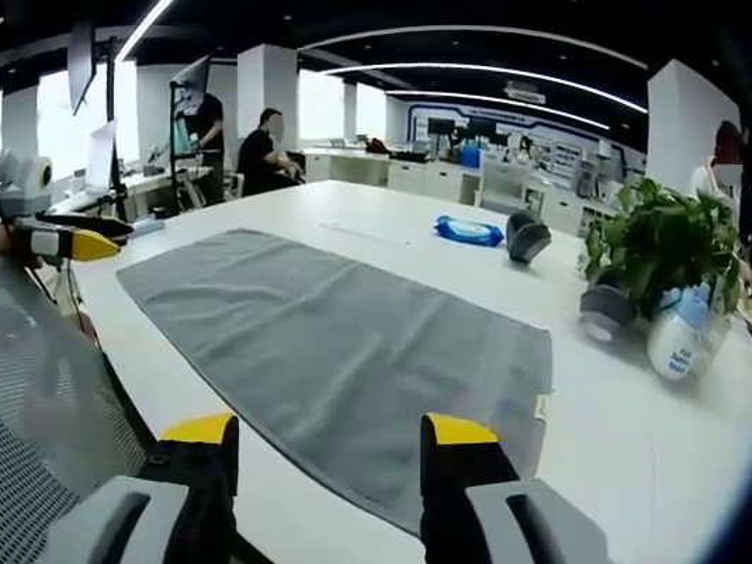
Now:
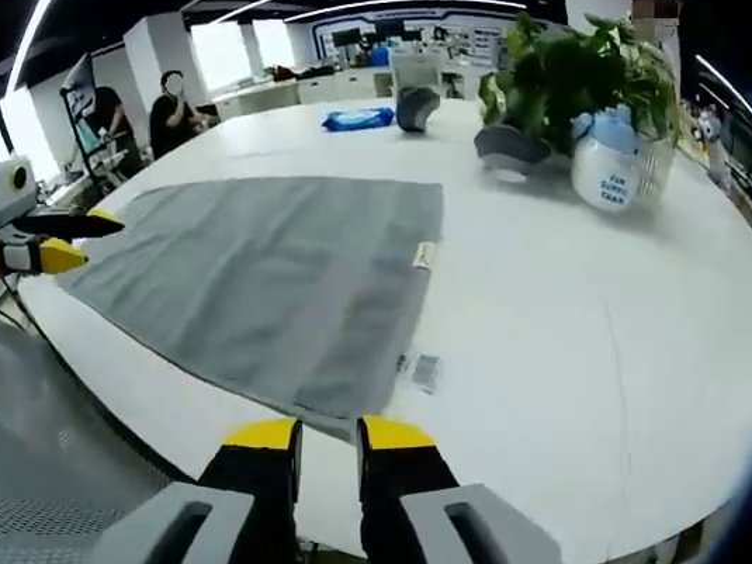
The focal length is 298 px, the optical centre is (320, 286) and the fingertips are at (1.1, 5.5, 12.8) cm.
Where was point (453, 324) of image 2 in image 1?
[557, 474]
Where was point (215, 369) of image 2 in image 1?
[350, 482]
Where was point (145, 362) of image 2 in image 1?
[258, 449]
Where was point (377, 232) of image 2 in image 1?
[502, 372]
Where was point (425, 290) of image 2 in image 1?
[541, 443]
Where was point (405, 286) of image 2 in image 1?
[527, 435]
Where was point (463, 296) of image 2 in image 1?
[566, 450]
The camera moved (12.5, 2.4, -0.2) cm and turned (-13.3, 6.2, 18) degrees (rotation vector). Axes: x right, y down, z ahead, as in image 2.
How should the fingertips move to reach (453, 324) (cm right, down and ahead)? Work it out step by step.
Match in image 1: (557, 474)
Lens distortion: too large to triangulate
Depth by eye ≈ 21.3 cm
Right of the camera ≈ 10.2 cm
Down from the camera ≈ 2.9 cm
From the fingertips = (right, down, depth) - fingertips = (10.2, 2.9, 21.3) - (1.1, 5.5, 12.8) = (9.1, -2.6, 8.5) cm
Would closing now pinch that exact spot? no
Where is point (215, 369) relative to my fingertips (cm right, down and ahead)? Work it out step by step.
Match in image 1: (350, 482)
Lens distortion: too large to triangulate
Depth by eye ≈ 22.7 cm
Right of the camera ≈ -8.6 cm
Down from the camera ≈ 6.7 cm
From the fingertips = (right, down, depth) - fingertips = (-8.6, 6.7, 22.7) - (1.1, 5.5, 12.8) = (-9.7, 1.2, 9.9) cm
Would closing now pinch that exact spot? no
